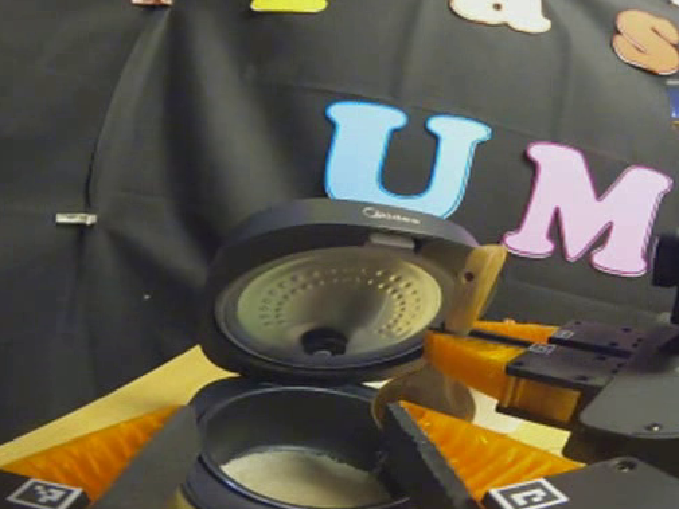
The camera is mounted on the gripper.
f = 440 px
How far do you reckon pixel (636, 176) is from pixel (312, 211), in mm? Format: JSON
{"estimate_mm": 851}
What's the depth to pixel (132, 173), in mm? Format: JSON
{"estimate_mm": 921}
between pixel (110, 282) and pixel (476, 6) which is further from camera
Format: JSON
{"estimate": "pixel (110, 282)"}
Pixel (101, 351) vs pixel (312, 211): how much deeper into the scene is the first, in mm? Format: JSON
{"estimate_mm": 769}
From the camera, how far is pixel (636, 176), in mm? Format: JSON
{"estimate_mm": 768}
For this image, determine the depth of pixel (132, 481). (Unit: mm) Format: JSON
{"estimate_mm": 81}
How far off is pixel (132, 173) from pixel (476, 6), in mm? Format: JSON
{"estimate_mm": 914}
